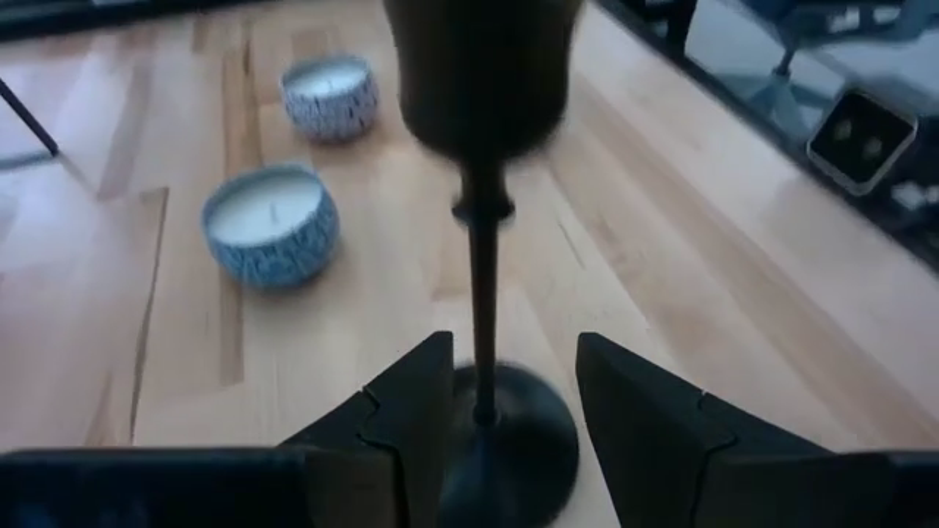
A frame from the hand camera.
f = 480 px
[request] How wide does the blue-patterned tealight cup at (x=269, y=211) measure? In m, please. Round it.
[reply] 0.06 m
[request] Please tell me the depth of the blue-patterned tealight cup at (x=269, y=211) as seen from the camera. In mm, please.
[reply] 250 mm
